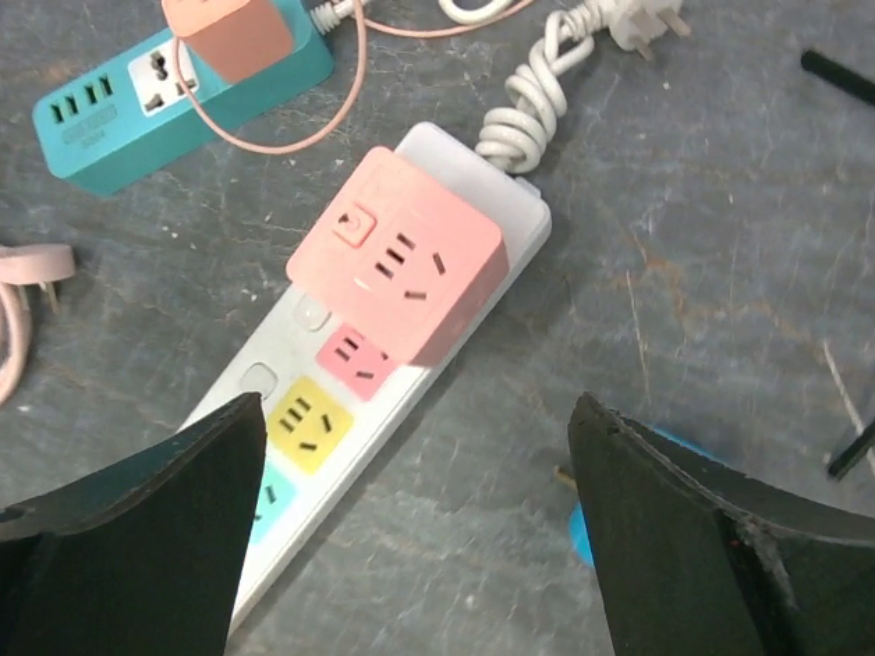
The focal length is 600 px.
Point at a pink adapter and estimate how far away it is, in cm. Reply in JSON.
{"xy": [399, 261], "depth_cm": 21.1}
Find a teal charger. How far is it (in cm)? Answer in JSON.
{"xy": [116, 121], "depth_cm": 31.0}
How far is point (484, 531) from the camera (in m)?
0.283
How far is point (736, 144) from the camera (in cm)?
27.8
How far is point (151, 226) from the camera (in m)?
0.335
